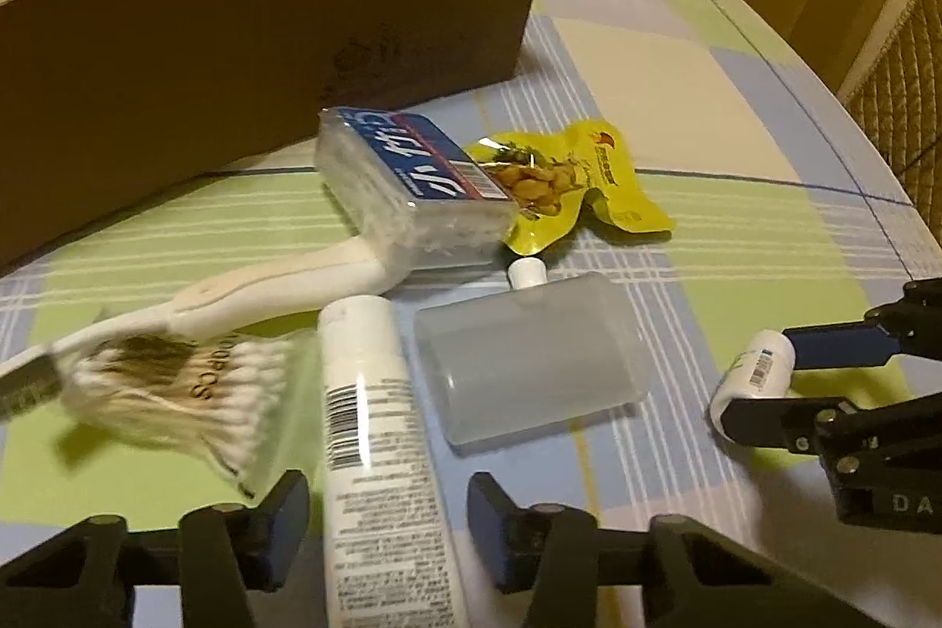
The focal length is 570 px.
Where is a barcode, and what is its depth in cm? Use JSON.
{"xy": [342, 400], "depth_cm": 17.0}
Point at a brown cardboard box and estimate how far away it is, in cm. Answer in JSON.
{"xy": [145, 27], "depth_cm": 16.9}
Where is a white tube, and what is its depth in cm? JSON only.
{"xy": [388, 551], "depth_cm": 15.5}
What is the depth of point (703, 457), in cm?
18.8
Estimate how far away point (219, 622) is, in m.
0.065
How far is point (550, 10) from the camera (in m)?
0.362
